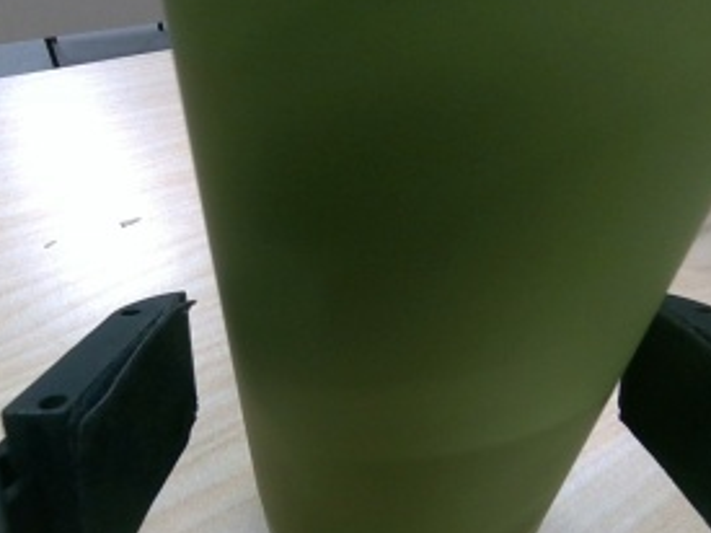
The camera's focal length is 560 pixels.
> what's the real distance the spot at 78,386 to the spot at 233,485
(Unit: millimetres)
95 millimetres
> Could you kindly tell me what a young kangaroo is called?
A young kangaroo is called a joey.
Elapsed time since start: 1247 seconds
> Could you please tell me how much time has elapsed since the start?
The elapsed time since the start is 1247 seconds.
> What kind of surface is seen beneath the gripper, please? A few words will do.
A light wood-grain surface
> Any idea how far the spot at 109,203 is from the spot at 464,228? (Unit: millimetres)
238 millimetres
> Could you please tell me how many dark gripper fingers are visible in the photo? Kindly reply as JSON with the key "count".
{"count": 2}
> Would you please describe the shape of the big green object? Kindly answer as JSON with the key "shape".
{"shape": "tapered cylinder, narrower towards the bottom"}
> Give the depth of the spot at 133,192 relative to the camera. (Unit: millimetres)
260 millimetres
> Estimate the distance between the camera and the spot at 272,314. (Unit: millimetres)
63 millimetres
